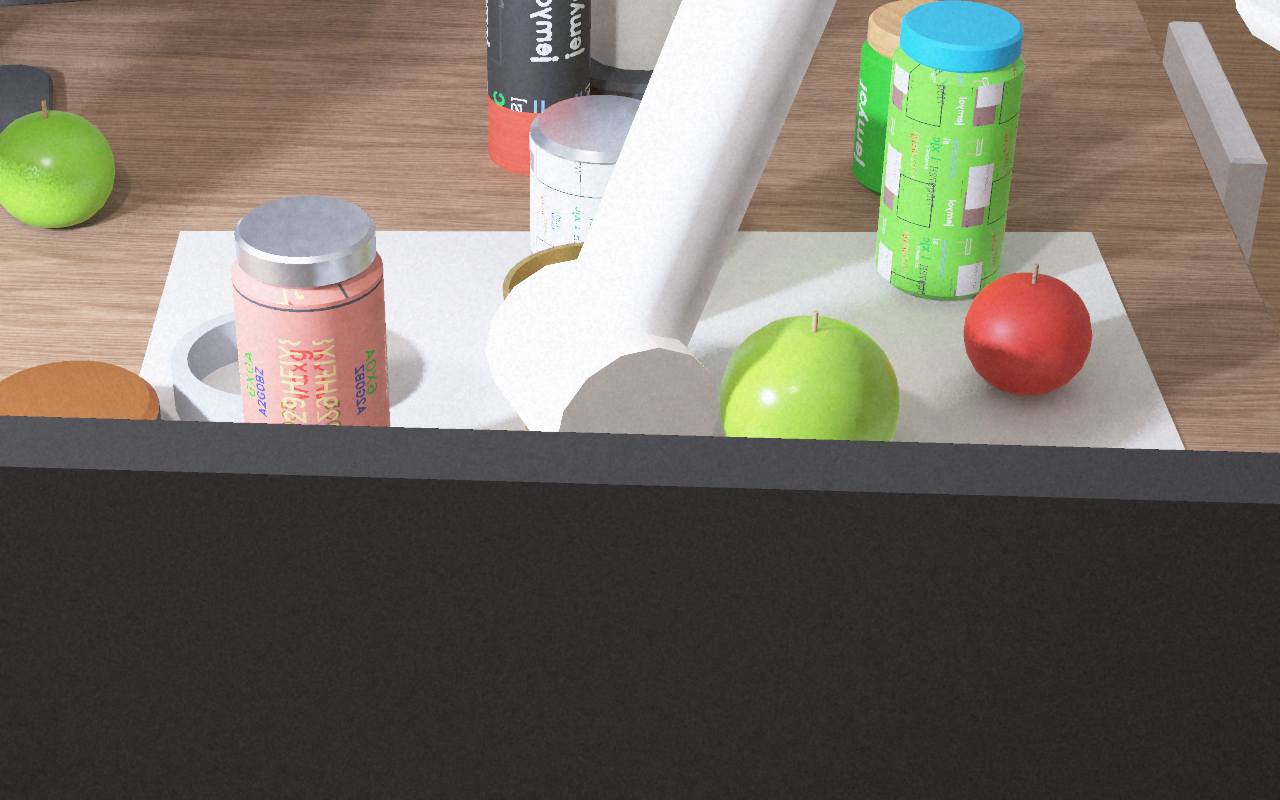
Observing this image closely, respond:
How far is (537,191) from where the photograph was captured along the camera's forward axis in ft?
3.72

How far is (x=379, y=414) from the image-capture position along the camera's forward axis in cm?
98.0

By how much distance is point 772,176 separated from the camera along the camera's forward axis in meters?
1.33

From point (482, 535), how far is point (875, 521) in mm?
86

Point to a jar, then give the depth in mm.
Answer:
[949,149], 1157 mm

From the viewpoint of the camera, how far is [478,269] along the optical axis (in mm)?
1230

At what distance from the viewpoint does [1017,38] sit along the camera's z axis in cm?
114.3

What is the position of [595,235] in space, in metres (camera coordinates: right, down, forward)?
(-0.016, -0.060, 0.821)

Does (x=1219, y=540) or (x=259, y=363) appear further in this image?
(x=259, y=363)

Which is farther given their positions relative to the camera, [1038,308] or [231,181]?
[231,181]

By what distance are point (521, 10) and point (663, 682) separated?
0.81m

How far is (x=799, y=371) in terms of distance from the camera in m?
1.01

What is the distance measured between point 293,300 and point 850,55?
648 millimetres

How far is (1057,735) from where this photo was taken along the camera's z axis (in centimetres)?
52.3

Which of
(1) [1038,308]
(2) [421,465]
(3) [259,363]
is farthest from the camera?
(1) [1038,308]

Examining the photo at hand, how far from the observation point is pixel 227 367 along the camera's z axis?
113.9 centimetres

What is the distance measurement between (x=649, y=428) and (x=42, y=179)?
1.729ft

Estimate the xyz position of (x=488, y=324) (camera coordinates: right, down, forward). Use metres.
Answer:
(-0.079, -0.039, 1.180)
